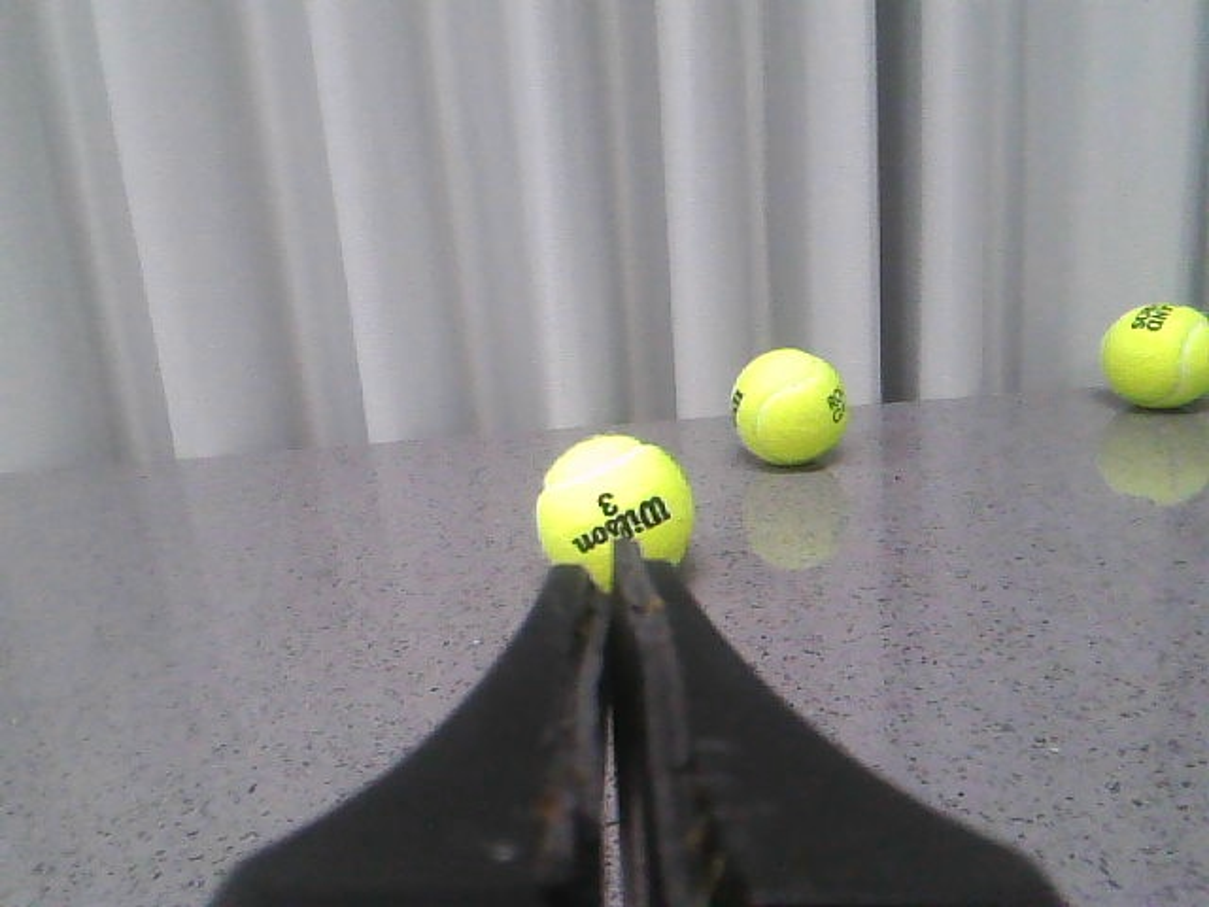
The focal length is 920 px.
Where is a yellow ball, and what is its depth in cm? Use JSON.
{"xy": [1157, 348], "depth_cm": 55.9}
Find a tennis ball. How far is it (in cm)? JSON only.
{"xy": [614, 486], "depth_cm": 37.4}
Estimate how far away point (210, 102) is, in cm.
62.9
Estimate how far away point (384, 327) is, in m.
0.66
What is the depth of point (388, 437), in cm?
68.1
